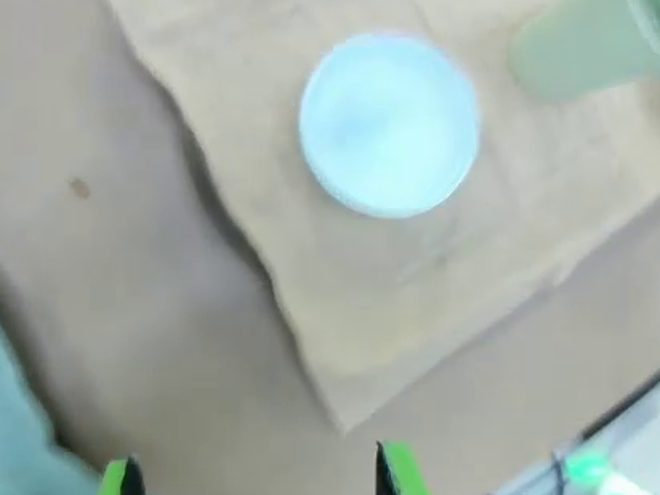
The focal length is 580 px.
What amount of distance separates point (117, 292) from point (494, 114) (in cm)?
30.2

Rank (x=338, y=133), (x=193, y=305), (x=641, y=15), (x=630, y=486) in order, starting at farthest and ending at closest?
(x=630, y=486), (x=193, y=305), (x=338, y=133), (x=641, y=15)

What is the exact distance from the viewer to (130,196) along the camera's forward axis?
1.228 ft

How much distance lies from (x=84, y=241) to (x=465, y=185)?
272mm

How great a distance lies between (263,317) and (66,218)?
5.98 inches

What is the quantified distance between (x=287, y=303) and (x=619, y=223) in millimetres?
273

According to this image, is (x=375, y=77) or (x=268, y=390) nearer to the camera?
(x=375, y=77)

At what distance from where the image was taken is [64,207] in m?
0.364

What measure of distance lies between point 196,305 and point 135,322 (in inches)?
1.72

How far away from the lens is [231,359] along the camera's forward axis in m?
0.390

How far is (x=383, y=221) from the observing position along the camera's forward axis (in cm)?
40.6

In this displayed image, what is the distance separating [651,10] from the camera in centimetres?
32.5

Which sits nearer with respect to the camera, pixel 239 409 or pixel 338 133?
pixel 338 133

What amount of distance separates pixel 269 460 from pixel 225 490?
0.132ft

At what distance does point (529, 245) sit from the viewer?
42.2cm

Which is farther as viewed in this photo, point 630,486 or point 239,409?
point 630,486

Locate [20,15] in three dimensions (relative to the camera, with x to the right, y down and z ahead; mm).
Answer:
(-219, -171, 354)

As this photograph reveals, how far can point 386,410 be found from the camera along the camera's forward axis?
1.361 ft

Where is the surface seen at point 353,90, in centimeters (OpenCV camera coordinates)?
(1.5, -9.6, 34.9)

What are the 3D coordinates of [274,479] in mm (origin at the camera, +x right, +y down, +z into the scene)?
(-40, 168, 398)

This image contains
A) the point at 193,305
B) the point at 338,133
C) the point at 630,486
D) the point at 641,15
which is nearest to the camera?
the point at 641,15

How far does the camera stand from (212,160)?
36.5 centimetres

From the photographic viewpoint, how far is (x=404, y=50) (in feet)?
1.161
